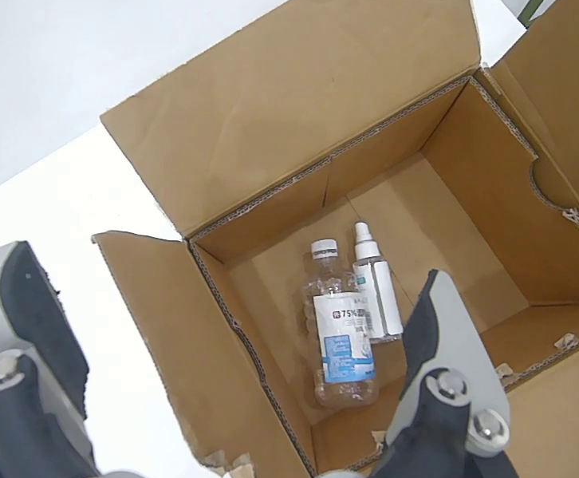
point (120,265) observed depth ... 21.4cm.
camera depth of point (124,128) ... 28.4cm.
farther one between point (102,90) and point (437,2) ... Point (102,90).
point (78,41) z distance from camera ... 127.6cm.
